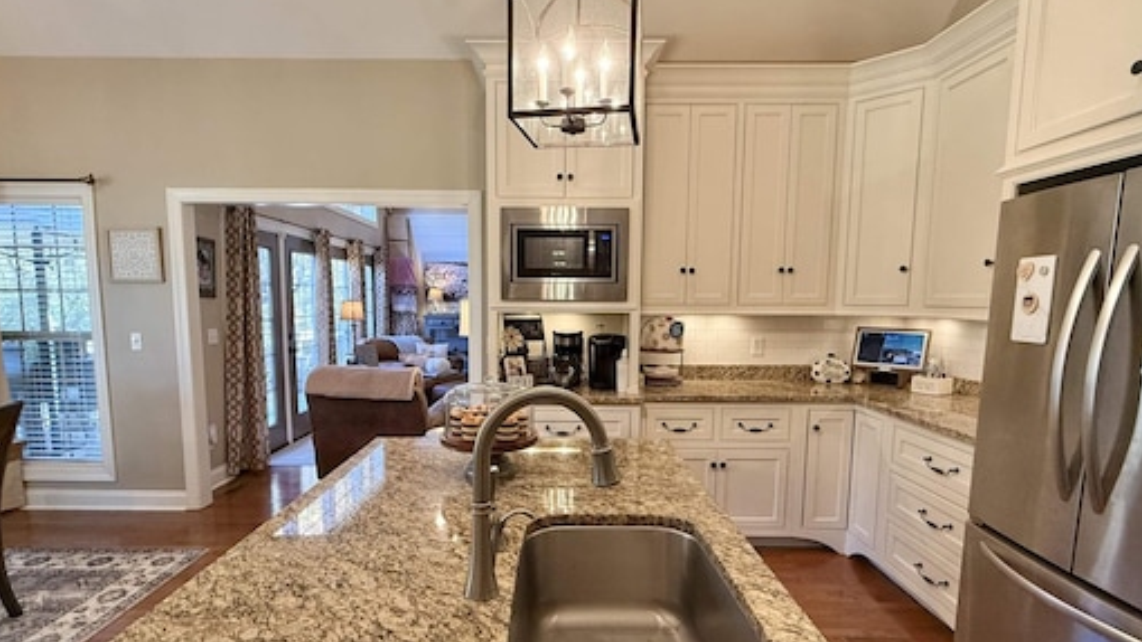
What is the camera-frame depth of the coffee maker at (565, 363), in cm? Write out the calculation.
Edge pixels: (568, 331), (567, 389)
Physical size parallel to the image plane ~ 33.8 cm
Size in pixels = sqrt((568 - 567)**2 + (389 - 331)**2) = 58 px
Focal length ~ 600 px
Distance = focal length * physical size / size in pixels = 600 * 33.8 / 58 = 349.7 cm
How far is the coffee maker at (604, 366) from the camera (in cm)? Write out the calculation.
Edge pixels: (607, 333), (606, 392)
Physical size parallel to the image plane ~ 33.8 cm
Size in pixels = sqrt((607 - 606)**2 + (392 - 333)**2) = 59 px
Distance = focal length * physical size / size in pixels = 600 * 33.8 / 59 = 343.7 cm
